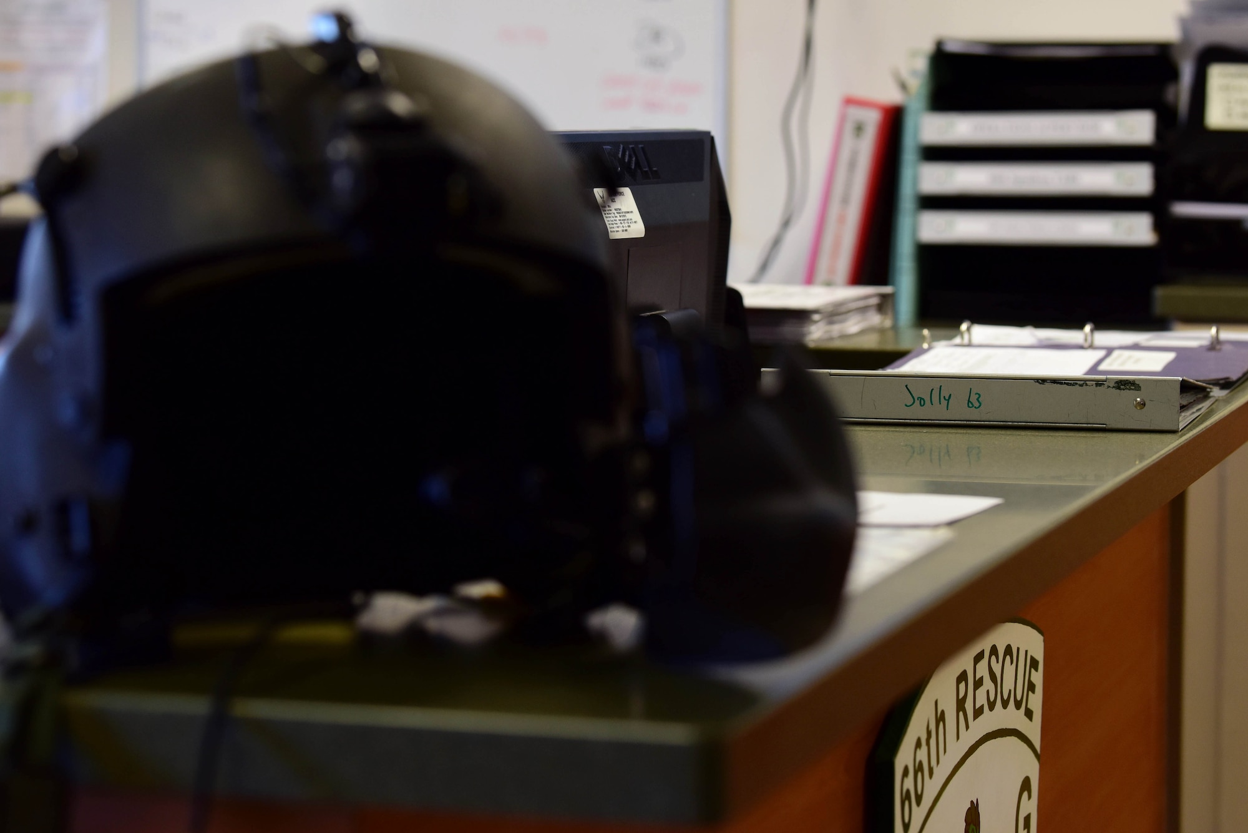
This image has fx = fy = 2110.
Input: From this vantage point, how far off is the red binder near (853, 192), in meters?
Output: 2.62 meters
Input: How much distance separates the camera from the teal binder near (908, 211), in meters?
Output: 2.58 meters
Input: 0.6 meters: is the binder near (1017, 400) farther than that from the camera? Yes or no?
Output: yes
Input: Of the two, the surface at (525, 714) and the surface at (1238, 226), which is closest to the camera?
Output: the surface at (525, 714)
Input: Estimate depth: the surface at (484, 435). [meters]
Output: 0.91 meters
